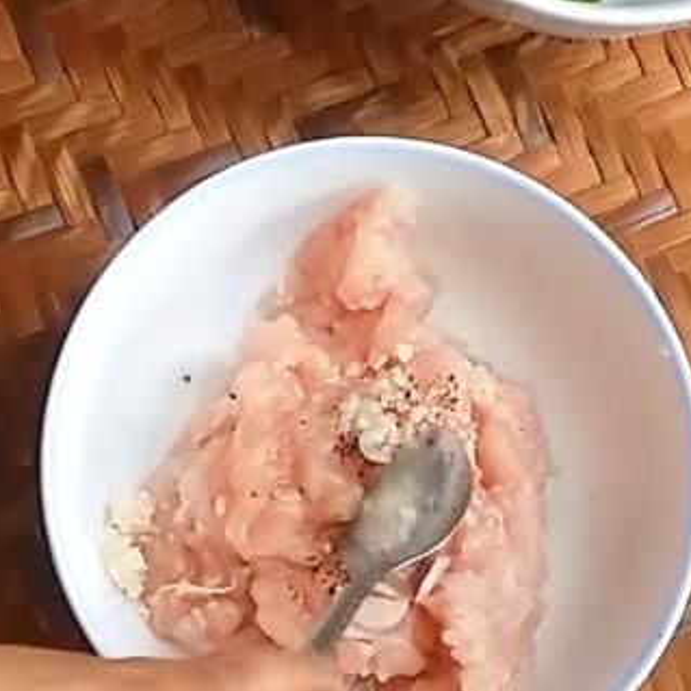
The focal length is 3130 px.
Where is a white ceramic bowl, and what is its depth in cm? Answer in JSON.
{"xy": [503, 321], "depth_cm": 56.0}
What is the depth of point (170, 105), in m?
0.551
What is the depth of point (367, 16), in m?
0.554
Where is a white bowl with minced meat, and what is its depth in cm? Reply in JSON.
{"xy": [315, 399], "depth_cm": 54.5}
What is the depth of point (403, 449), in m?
0.535
